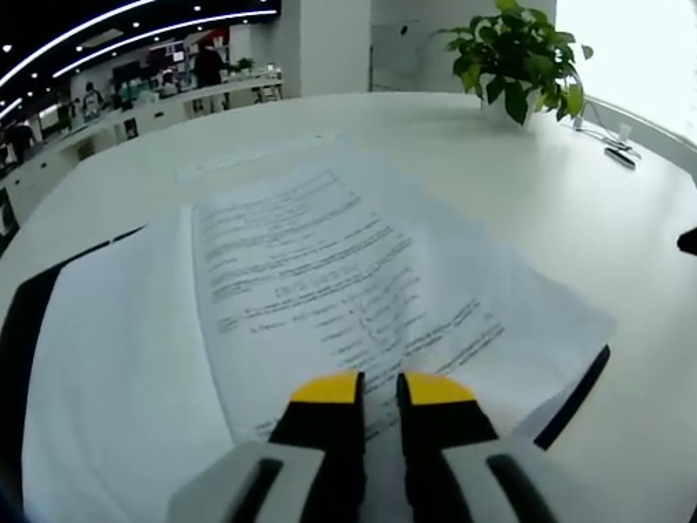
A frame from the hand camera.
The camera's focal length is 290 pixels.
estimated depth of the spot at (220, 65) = 325.0 centimetres.
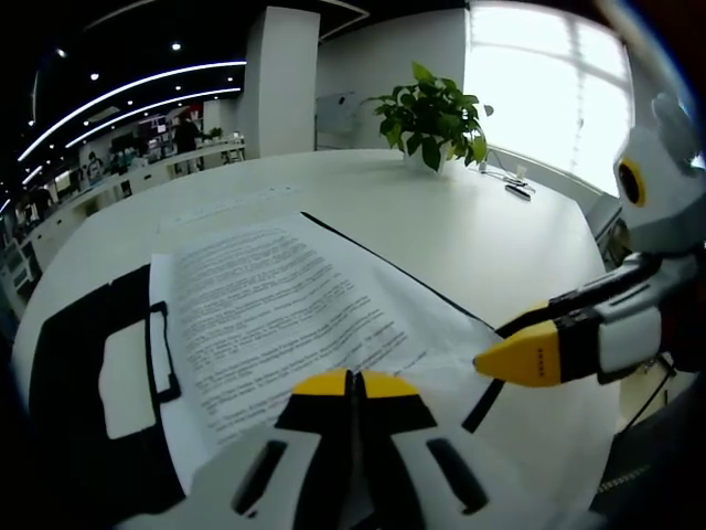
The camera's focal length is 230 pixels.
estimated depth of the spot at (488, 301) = 18.6 centimetres.
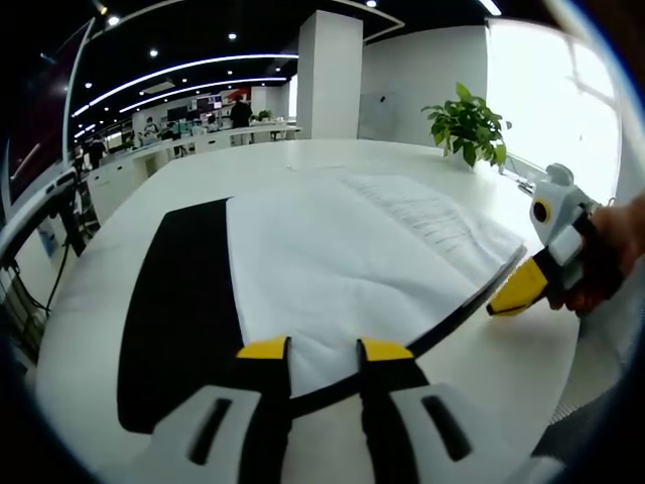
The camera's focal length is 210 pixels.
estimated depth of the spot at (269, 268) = 17.7 centimetres.
